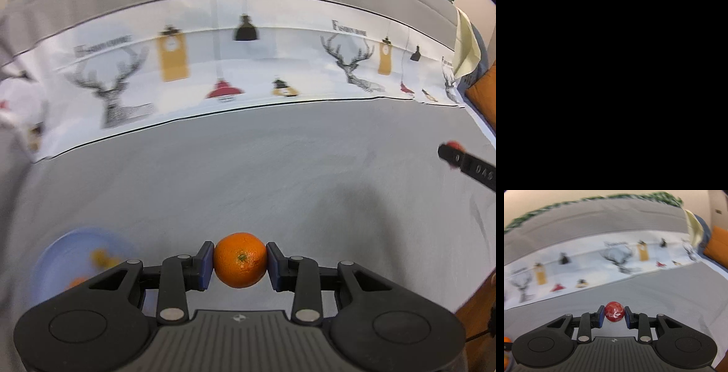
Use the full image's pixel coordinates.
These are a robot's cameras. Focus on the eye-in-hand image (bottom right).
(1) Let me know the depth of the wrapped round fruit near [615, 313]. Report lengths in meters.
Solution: 0.12 m
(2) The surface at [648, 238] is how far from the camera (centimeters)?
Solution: 58 cm
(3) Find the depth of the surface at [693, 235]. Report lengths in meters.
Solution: 0.68 m
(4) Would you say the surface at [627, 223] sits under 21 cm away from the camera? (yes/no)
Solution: No
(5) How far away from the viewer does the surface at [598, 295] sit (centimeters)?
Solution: 42 cm
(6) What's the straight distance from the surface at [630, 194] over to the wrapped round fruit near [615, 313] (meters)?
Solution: 0.78 m
